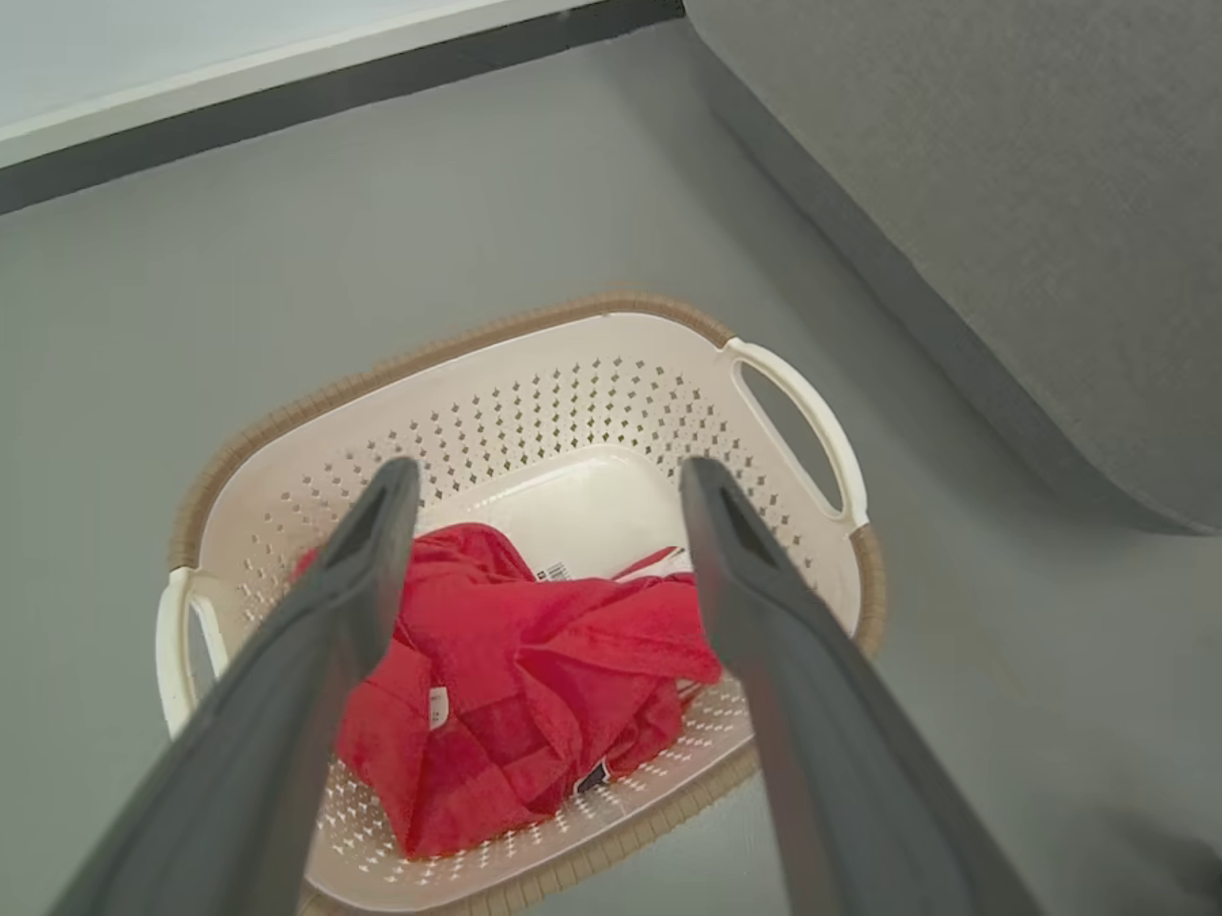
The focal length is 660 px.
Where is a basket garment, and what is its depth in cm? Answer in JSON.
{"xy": [518, 672], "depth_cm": 34.7}
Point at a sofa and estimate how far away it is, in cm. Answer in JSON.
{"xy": [1033, 143], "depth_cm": 33.8}
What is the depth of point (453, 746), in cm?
36.4
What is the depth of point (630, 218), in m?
0.587
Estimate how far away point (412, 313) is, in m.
0.528
